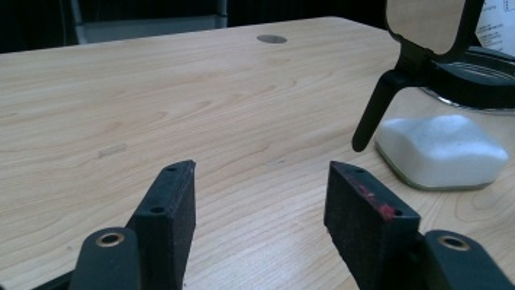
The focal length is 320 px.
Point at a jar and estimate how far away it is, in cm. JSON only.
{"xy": [457, 123], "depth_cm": 20.5}
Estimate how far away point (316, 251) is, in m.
0.178
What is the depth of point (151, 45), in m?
0.447
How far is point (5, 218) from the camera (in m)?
0.184
